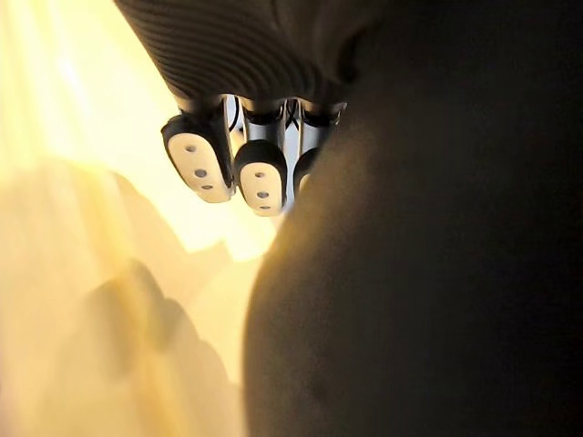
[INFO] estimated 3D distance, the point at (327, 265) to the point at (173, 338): 10.5 cm
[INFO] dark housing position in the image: (436, 272)
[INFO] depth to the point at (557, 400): 3.7 cm
